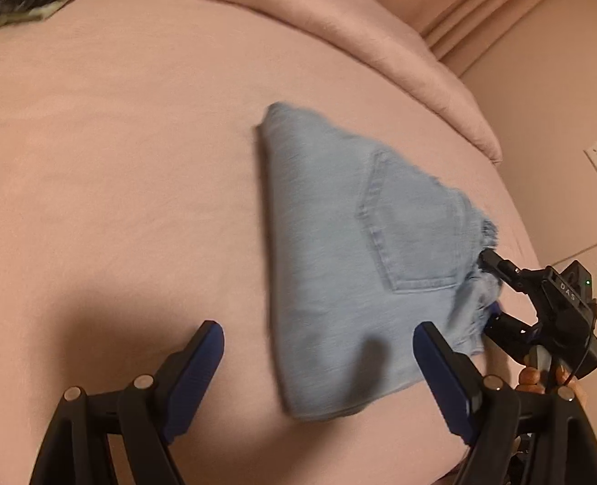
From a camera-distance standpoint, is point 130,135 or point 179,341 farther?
point 130,135

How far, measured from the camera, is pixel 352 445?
126 millimetres

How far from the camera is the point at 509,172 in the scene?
93.7cm

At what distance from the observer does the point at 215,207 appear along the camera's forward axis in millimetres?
160

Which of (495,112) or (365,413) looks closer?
(365,413)

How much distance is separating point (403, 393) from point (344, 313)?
90mm

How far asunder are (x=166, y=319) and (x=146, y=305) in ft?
0.037

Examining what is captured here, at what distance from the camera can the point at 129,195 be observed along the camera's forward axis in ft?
0.426

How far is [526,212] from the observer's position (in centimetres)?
86.5

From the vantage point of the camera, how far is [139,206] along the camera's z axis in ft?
0.429

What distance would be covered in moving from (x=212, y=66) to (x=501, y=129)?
1299 millimetres

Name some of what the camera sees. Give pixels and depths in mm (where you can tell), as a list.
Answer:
- pink bed [107,171]: 126 mm
- pale cloth [50,9]
- pink duvet roll [321,29]

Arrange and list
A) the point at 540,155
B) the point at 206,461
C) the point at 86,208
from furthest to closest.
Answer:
the point at 540,155
the point at 86,208
the point at 206,461

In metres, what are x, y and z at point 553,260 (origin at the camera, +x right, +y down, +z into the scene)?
(0.975, 0.064, 0.746)

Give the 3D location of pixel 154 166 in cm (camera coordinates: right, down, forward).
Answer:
(-8.5, -4.4, 14.5)

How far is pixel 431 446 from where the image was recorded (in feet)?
0.497

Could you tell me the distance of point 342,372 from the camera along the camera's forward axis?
125 millimetres

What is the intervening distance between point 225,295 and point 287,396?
59 mm
